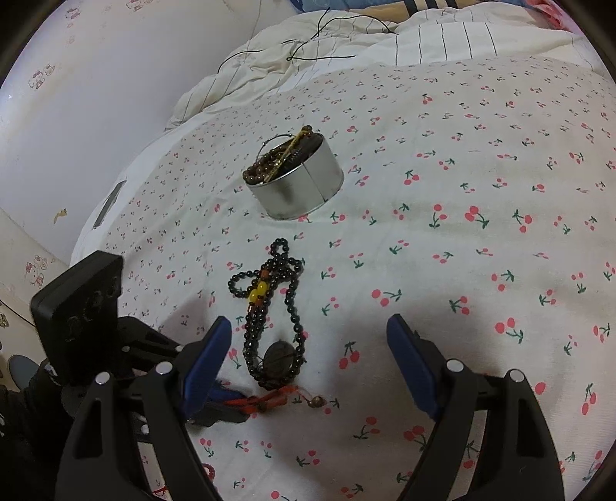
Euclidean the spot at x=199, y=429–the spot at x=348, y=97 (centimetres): 46.0
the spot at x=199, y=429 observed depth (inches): 5.7
